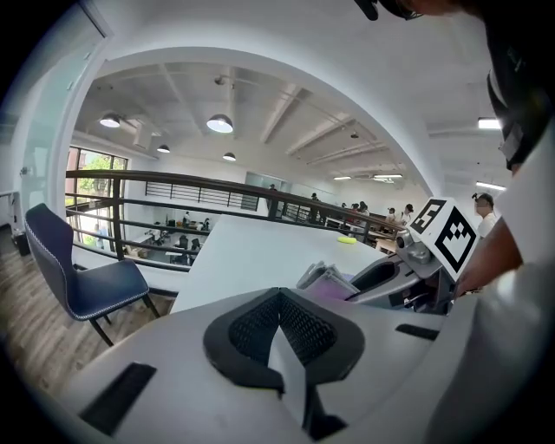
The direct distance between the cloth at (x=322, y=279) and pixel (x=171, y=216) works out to 845 cm.
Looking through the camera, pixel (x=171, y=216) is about 611 cm away.
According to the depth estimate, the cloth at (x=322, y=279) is 16 cm from the camera.
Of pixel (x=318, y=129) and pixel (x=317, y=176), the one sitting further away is pixel (x=317, y=176).
